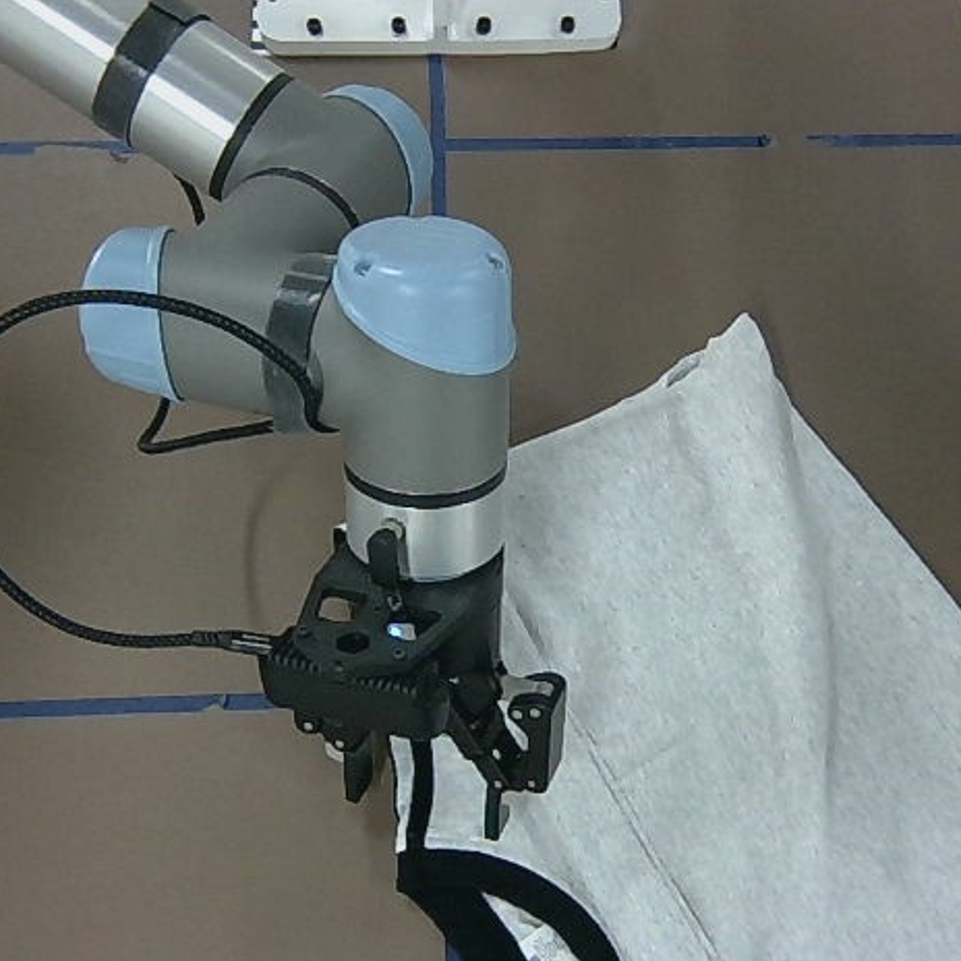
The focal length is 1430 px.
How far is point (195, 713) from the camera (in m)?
0.820
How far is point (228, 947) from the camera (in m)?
0.773
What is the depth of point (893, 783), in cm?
81.6
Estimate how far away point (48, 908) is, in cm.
77.7
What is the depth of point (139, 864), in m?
0.786
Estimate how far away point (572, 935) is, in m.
0.777
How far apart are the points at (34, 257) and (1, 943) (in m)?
0.438
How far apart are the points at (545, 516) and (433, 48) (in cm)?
37.5
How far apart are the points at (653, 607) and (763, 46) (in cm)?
45.7
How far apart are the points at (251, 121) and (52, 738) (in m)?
0.366
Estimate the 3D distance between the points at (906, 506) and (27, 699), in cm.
53.9
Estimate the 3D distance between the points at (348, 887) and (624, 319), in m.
0.403
